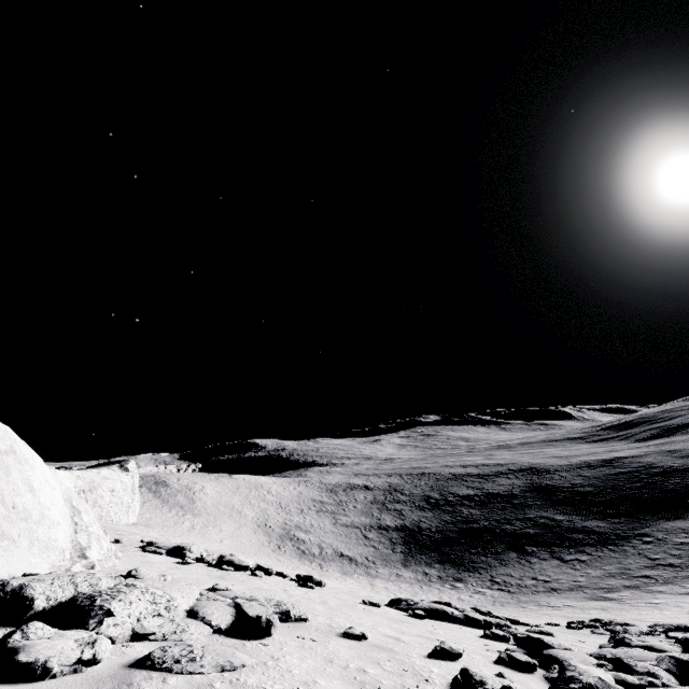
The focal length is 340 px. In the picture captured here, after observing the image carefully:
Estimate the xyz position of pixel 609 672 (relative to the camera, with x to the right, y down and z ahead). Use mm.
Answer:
(4023, 4970, 5223)

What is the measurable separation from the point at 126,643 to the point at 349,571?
51.4 meters

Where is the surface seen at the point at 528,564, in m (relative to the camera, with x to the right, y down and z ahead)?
(22.44, 26.92, 42.12)

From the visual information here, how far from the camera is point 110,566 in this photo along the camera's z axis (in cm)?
918

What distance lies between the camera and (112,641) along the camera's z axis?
4.03 meters

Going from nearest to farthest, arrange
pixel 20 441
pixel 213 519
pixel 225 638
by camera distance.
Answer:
pixel 225 638
pixel 20 441
pixel 213 519

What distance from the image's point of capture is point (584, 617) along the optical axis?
920 inches

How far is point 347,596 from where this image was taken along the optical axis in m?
13.0

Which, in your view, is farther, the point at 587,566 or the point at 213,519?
the point at 213,519

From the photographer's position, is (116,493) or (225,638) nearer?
(225,638)

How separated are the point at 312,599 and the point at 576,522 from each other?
188 ft

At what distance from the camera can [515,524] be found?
5550 centimetres

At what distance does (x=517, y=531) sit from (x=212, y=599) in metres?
60.2

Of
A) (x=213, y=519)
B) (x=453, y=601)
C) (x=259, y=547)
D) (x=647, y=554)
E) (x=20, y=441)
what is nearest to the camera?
(x=20, y=441)

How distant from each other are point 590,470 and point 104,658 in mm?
92878

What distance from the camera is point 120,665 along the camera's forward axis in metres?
3.51

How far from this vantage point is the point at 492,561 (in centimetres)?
4541

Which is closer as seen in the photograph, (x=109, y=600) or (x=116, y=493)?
(x=109, y=600)

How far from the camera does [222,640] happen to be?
15.8 ft

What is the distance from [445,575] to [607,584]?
61.5 feet

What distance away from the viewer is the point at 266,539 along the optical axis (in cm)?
5378

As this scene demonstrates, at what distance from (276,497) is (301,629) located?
77.2 m

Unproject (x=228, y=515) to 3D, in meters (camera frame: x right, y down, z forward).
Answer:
(-20.09, 29.63, 59.81)
